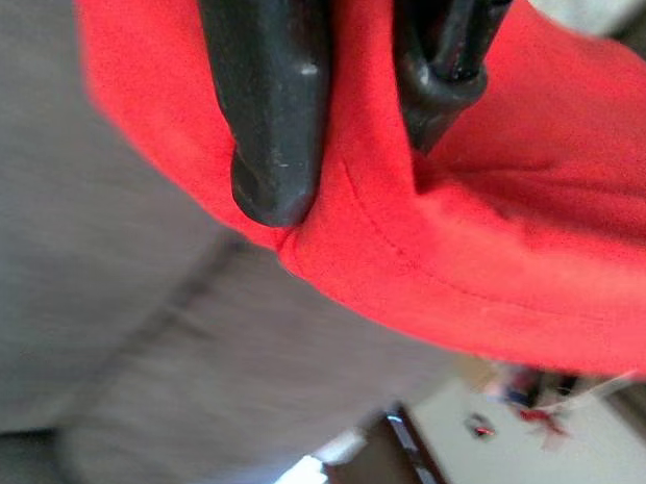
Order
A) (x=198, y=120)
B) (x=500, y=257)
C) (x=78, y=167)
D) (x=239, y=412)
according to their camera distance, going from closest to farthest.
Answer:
(x=500, y=257) < (x=198, y=120) < (x=78, y=167) < (x=239, y=412)

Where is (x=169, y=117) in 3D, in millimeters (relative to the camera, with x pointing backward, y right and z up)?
(-97, -36, 30)

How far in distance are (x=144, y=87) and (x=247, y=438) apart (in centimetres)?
46.3

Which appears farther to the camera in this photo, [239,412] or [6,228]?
[239,412]

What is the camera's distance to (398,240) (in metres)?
0.06

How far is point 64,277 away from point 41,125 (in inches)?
5.81

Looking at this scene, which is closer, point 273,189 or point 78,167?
point 273,189

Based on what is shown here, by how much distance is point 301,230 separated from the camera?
3.23 inches

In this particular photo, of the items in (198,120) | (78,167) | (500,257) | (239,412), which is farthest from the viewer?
(239,412)

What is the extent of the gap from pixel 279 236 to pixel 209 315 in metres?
0.34

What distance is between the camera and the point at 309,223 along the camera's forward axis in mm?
77

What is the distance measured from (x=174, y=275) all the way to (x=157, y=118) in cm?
35.6

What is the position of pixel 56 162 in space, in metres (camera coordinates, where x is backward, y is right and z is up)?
(-0.307, -0.200, 0.060)

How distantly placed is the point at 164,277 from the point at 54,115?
0.19 metres

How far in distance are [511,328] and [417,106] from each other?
0.146 ft

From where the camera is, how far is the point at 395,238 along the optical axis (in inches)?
2.46

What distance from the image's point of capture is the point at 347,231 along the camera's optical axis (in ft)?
0.22

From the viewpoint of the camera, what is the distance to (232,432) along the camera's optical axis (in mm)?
465

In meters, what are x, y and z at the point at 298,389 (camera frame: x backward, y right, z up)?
(-0.428, -0.025, -0.154)

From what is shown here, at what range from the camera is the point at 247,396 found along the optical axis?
43.3cm

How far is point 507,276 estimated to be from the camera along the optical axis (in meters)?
0.07

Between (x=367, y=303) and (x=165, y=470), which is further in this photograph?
(x=165, y=470)

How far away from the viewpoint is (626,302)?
7.0cm
